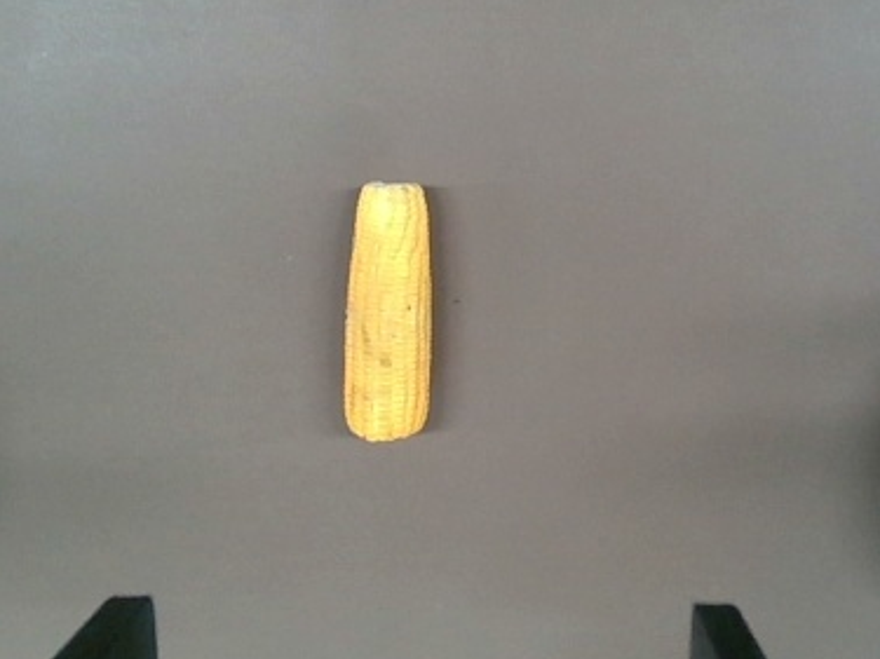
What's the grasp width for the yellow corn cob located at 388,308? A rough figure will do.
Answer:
0.05 meters
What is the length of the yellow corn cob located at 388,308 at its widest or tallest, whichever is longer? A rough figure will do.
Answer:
0.15 meters
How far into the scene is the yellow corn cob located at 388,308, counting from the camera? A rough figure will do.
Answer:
0.52 meters
